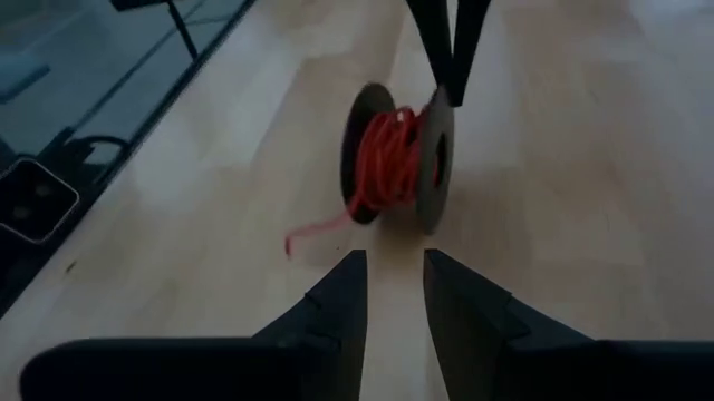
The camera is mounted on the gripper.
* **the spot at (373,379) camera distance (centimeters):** 14.4
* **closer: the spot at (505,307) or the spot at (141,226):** spot at (505,307)
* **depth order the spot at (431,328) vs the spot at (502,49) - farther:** spot at (502,49)
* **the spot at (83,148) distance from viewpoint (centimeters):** 27.5
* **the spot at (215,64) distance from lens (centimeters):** 36.4
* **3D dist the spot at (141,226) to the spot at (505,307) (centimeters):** 23.7
